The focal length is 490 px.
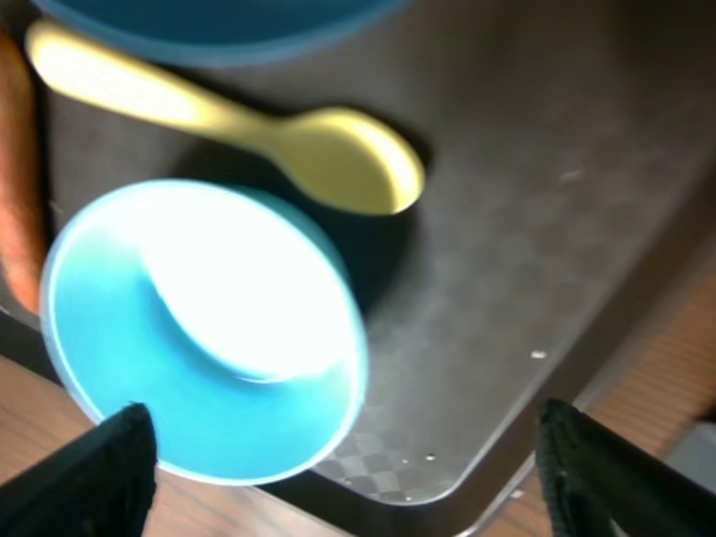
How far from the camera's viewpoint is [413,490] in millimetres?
237

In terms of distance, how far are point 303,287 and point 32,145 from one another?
5.01 inches

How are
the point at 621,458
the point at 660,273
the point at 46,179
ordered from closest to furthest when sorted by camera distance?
the point at 621,458 → the point at 660,273 → the point at 46,179

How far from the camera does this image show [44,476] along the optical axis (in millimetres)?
62

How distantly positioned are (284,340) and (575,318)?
0.386ft

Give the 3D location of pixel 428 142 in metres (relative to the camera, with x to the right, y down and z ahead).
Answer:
(0.025, -0.046, 0.177)

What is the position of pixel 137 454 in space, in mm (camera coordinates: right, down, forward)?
(-39, 33, 84)

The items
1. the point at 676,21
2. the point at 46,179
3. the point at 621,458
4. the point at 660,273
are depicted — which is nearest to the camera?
the point at 621,458

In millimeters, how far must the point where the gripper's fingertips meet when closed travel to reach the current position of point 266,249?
110

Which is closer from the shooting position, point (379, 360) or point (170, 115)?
point (170, 115)

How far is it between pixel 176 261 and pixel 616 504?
0.175 meters

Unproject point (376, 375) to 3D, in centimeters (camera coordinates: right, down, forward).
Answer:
(0.8, 4.7, 21.7)

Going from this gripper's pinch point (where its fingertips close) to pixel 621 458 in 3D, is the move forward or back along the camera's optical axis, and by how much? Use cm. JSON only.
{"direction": "back", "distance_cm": 2.3}

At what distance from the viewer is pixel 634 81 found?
0.160 meters

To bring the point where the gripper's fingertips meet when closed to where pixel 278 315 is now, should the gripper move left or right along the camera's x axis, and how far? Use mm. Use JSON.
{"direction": "left", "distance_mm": 29}

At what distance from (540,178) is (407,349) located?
0.087m

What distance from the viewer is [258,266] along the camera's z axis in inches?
7.69

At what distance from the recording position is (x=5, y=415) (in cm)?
27.2

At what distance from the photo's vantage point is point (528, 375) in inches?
8.04

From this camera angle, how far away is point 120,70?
0.176 meters

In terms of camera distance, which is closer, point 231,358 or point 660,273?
point 660,273

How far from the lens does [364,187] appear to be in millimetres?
177

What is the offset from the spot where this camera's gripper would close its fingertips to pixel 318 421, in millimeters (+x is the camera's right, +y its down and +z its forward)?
(-11, 24, 90)

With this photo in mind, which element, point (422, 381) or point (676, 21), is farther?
point (422, 381)

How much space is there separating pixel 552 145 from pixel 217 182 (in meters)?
0.128

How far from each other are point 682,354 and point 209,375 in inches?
7.65

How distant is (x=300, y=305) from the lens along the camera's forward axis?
0.198 meters
